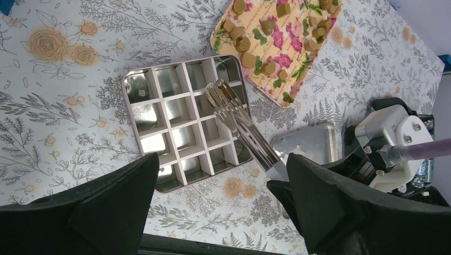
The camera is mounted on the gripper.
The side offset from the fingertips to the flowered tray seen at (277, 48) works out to 105 mm right.
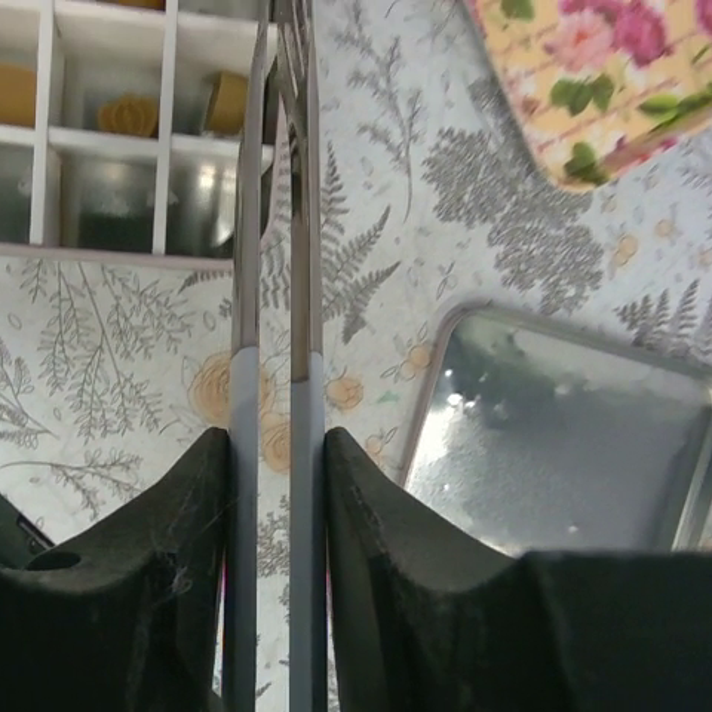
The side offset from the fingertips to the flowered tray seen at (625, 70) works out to 182 mm right.
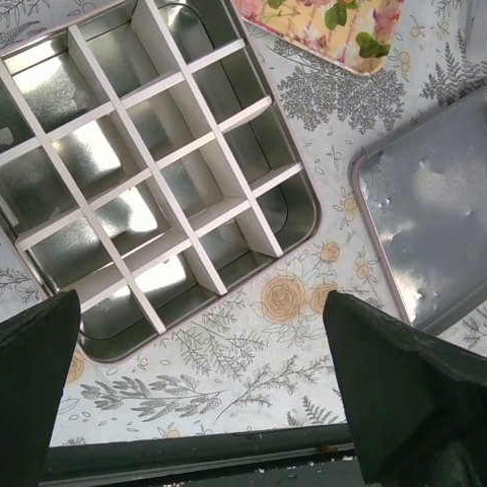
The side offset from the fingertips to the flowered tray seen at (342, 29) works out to 107 mm right.
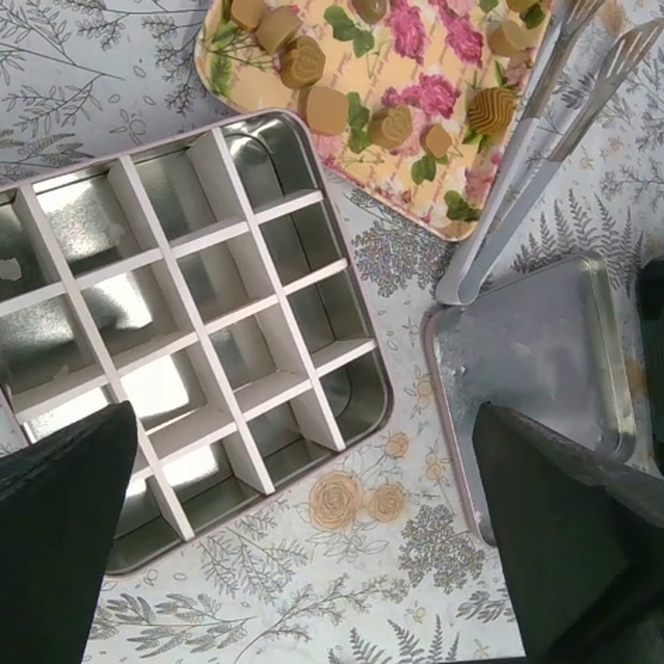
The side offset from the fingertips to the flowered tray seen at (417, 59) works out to 70 mm right.
